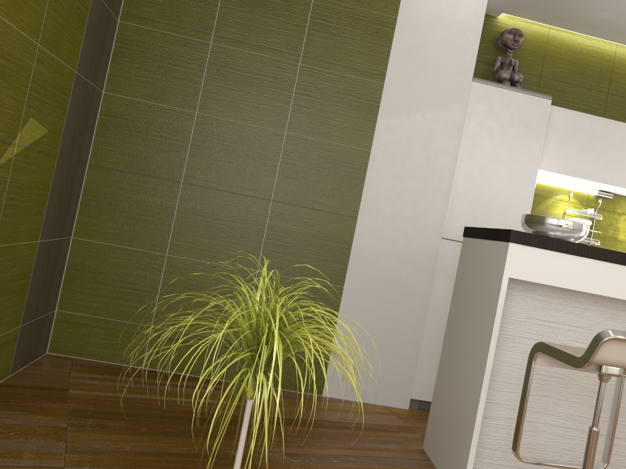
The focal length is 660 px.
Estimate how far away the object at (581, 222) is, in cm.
458.7
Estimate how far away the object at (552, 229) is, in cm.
308.0
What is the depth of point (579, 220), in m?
4.56
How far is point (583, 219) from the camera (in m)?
4.58
